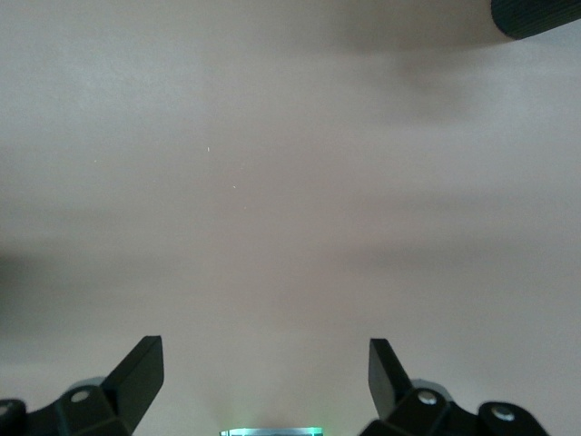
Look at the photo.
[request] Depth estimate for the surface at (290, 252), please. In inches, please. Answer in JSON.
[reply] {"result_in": 22.6}
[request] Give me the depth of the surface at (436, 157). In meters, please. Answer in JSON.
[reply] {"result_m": 0.538}
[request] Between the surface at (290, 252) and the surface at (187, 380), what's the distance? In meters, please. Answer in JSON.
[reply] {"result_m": 0.310}
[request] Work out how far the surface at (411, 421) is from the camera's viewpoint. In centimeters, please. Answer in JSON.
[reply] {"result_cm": 9.6}
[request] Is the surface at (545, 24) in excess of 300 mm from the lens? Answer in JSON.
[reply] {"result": true}
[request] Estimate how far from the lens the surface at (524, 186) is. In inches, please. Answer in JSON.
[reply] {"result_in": 21.7}
